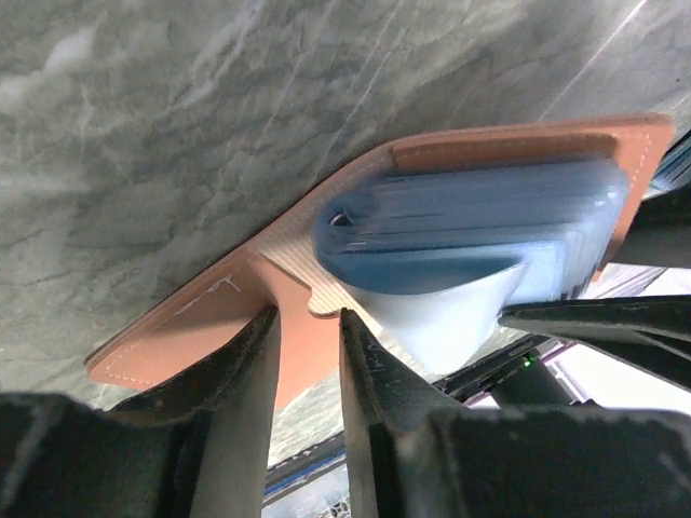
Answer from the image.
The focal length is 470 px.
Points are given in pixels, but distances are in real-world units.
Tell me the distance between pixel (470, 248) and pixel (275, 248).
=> 5.1 cm.
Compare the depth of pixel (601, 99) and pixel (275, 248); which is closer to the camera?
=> Pixel (275, 248).
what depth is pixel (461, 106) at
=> 12.3 cm.
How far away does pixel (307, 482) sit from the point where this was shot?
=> 44.0 cm.
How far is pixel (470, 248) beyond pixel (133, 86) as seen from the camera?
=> 3.6 cm.
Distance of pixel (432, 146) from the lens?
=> 11.2 cm.
